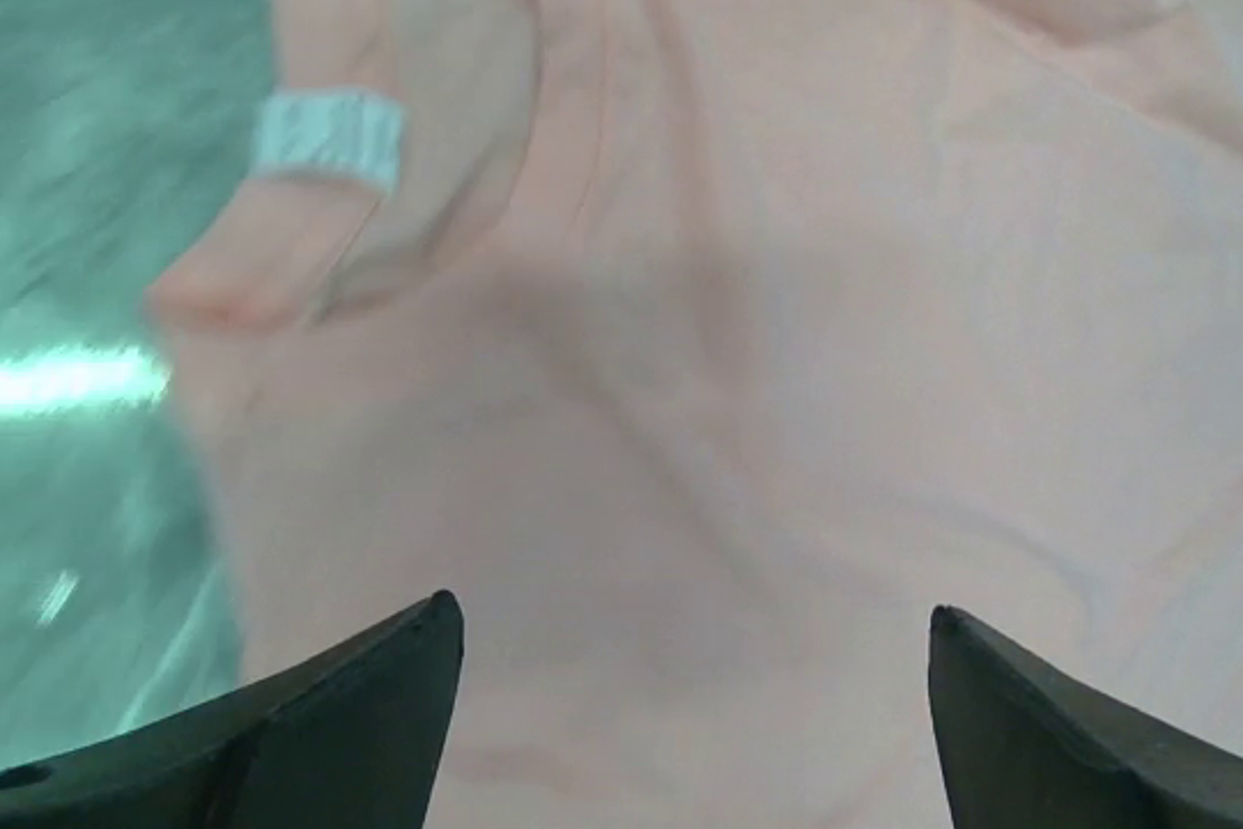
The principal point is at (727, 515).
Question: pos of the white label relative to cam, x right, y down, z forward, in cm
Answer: (-10.4, -9.9, 23.0)

